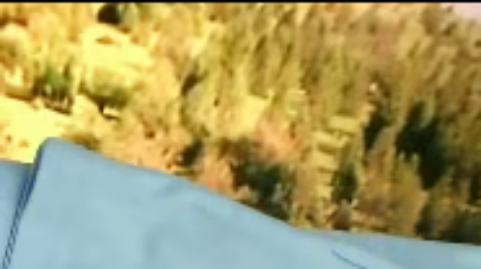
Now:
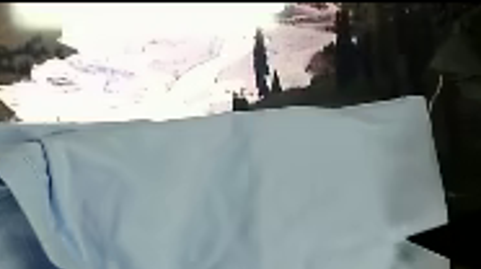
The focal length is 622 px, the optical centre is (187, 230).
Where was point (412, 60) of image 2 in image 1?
out of view
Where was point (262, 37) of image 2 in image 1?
out of view
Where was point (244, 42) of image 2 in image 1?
out of view
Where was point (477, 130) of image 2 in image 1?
out of view
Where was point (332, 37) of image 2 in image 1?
out of view
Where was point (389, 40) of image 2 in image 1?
out of view
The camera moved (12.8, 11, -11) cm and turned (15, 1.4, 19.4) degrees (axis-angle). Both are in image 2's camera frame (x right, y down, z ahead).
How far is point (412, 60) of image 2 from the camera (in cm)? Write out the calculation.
In image 1: out of view, so can't triangulate
Depth by eye ~ 48.6 cm
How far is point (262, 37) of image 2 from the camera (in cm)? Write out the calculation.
In image 1: out of view, so can't triangulate
Depth by eye ~ 44.3 cm
